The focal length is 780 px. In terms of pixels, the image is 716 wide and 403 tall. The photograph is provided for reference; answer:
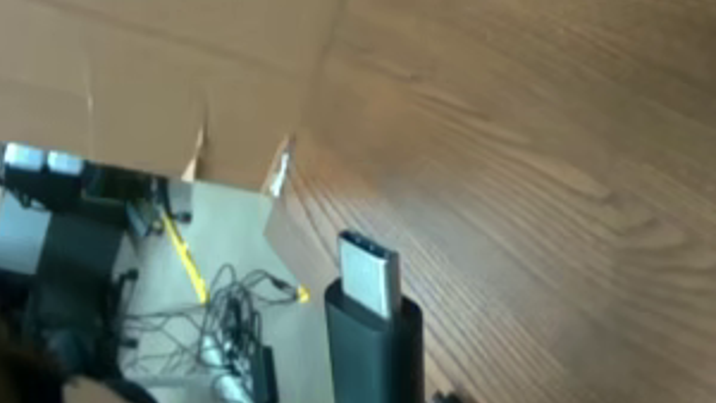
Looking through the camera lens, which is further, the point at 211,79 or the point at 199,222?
the point at 199,222

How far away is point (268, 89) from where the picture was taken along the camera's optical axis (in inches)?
35.33

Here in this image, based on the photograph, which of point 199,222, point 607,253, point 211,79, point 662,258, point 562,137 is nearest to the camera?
point 662,258

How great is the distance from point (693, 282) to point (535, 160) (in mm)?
163

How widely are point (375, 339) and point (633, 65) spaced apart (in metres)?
0.477

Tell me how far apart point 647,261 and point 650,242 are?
0.012m

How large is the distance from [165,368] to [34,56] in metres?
2.798

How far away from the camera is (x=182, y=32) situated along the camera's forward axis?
32.58 inches

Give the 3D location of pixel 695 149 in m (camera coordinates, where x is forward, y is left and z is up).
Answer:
(0.462, -0.207, 0.032)

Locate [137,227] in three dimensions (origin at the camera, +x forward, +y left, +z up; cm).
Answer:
(392.6, 108.9, -13.1)

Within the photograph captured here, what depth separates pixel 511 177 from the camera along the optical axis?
59.4cm

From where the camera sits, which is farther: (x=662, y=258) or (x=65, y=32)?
(x=65, y=32)

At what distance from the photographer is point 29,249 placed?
3.710m

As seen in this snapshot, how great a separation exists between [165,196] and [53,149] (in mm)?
2975

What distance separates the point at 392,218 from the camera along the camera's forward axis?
719 mm

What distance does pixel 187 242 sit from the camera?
11.321 feet

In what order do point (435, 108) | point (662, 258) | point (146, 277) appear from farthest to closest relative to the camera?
point (146, 277)
point (435, 108)
point (662, 258)

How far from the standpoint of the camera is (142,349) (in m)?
3.671

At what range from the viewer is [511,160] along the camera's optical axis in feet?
1.959

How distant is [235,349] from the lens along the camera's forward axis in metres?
2.875

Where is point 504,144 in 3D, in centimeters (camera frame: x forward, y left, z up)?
(60.8, -11.7, 4.5)

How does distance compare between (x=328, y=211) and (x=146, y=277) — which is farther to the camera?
(x=146, y=277)

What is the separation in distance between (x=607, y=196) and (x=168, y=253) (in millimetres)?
3276
